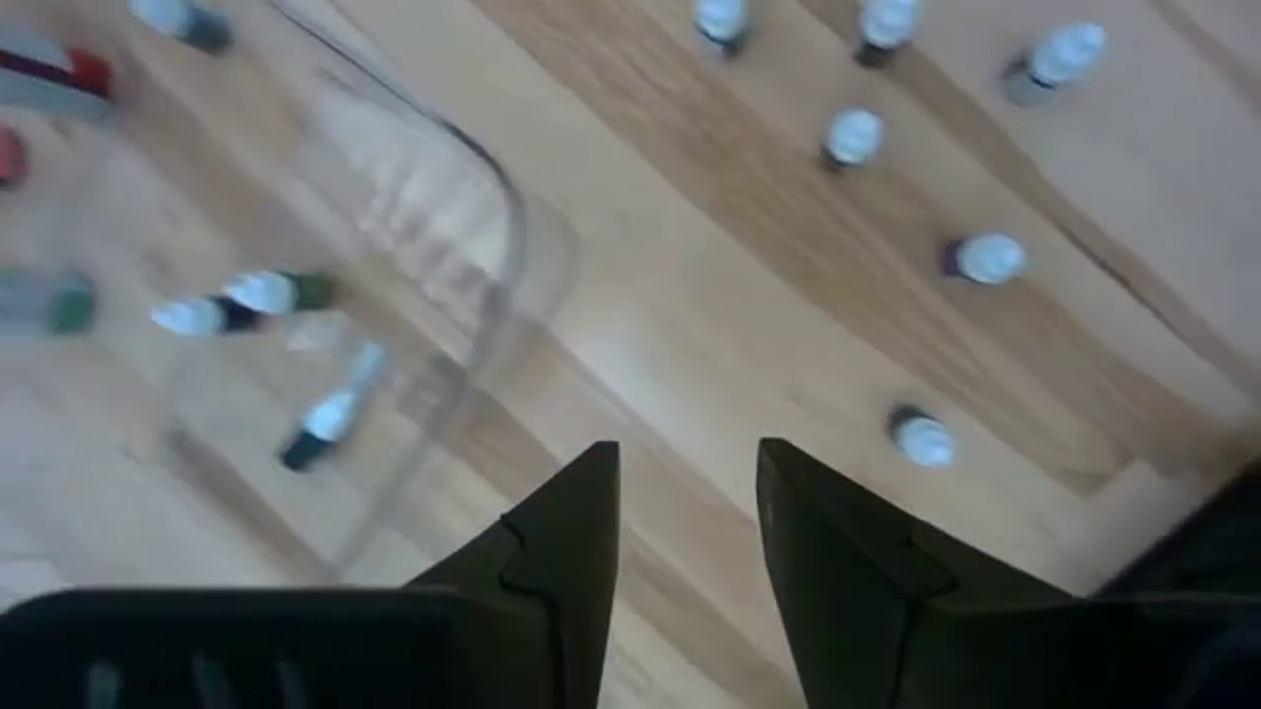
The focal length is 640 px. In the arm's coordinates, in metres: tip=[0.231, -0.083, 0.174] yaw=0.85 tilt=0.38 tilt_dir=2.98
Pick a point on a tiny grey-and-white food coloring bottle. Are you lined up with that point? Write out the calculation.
Tiny grey-and-white food coloring bottle: pixel (1061, 58)
Spot straight below the gripper: (743, 390)
Error right in the image ≈ 0.115 m
Error up in the image ≈ 0.124 m
Image right, in the arm's axes = (cos(yaw), sin(yaw)) = (cos(0.85), sin(0.85)) = (0.660, 0.751)
Image up, in the arm's axes = (-sin(yaw), cos(yaw)) = (-0.751, 0.660)
Move = error right * image right + error up * image up = 0.115 * (0.660, 0.751) + 0.124 * (-0.751, 0.660) = (-0.017, 0.168) m
Target = tip + move = (0.231, -0.083) + (-0.017, 0.168) = (0.214, 0.085) m
Length of the move = sqrt((-0.017)^2 + 0.168^2) = 0.169 m
Lined up (within 0.02 m)? 0.169 >= 0.02, so no
